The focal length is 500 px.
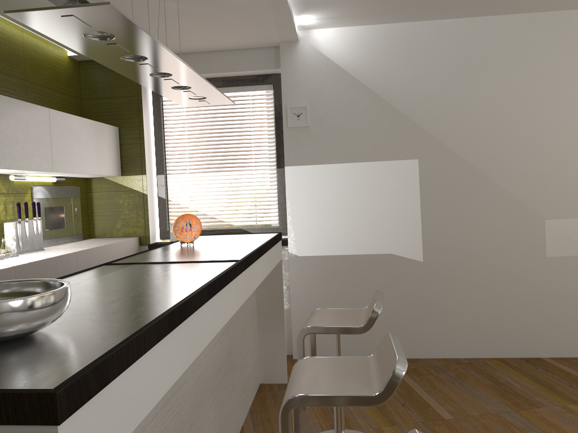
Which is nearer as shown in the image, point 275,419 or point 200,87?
point 200,87

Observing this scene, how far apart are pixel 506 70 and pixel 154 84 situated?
2.87 meters

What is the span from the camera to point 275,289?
3.71m

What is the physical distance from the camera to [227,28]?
147 inches

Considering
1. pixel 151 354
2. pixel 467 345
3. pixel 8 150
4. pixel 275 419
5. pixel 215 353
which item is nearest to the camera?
pixel 151 354

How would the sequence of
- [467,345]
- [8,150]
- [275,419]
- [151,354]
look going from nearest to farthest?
[151,354]
[8,150]
[275,419]
[467,345]

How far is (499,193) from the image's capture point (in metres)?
4.02

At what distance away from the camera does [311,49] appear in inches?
162

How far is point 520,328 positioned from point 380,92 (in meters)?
2.24

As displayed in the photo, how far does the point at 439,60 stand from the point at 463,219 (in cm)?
130

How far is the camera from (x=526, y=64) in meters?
3.95

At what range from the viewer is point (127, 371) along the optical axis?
104 centimetres

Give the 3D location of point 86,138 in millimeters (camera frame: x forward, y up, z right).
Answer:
(3860, 603, -1560)

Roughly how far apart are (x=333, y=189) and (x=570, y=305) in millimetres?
2112

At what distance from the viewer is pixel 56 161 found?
3.44 m

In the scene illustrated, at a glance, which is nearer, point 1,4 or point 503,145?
point 1,4

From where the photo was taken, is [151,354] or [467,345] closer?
[151,354]

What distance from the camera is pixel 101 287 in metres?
1.73

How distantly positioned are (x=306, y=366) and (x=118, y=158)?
3.09m

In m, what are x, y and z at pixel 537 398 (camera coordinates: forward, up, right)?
(3.30, -1.20, 1.64)

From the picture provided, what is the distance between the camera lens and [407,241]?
4120 mm

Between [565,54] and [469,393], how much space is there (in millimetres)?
2696

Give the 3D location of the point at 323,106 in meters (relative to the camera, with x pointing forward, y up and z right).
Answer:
(4.13, 0.91, 0.29)
